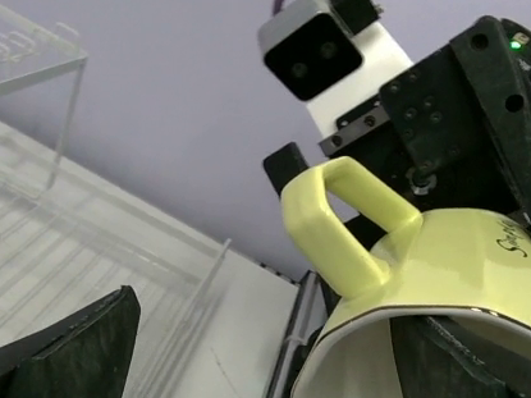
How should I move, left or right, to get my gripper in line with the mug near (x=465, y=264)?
right
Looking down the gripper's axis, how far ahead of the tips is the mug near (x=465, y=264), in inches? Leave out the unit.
0.2
